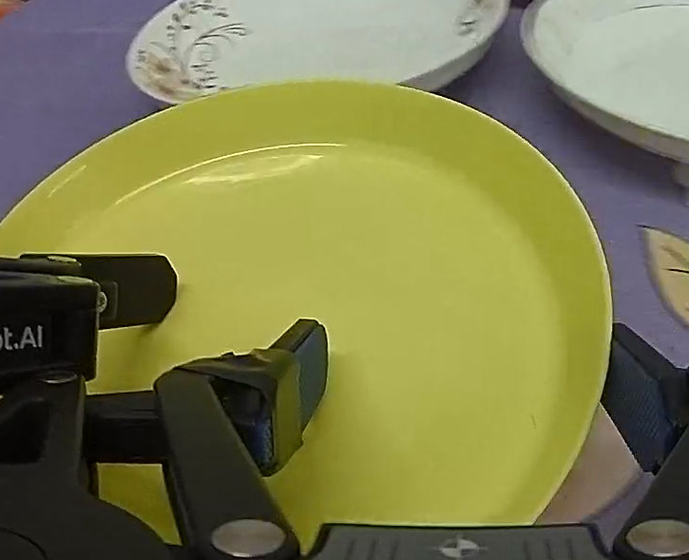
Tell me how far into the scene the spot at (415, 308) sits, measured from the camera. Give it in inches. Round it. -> 6
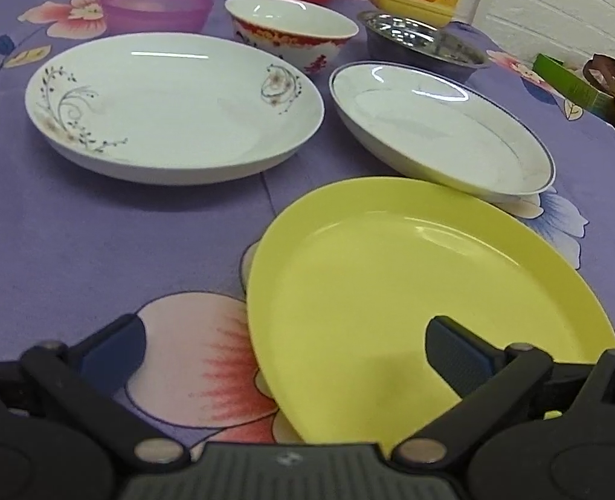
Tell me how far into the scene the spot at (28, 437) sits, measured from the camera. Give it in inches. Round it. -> 2
